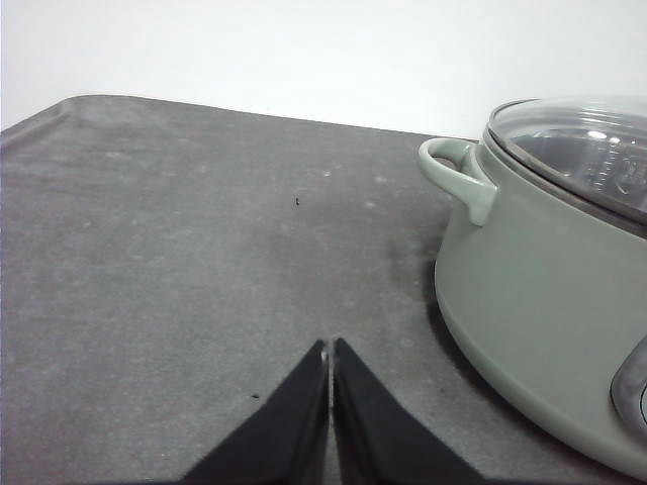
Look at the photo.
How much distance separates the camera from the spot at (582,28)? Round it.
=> 26 inches.
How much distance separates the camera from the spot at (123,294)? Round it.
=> 13 inches.
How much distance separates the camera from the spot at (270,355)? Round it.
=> 11 inches.
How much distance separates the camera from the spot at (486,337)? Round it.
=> 10 inches.
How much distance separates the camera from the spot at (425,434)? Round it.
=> 3 inches.
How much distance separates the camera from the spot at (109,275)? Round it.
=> 13 inches.
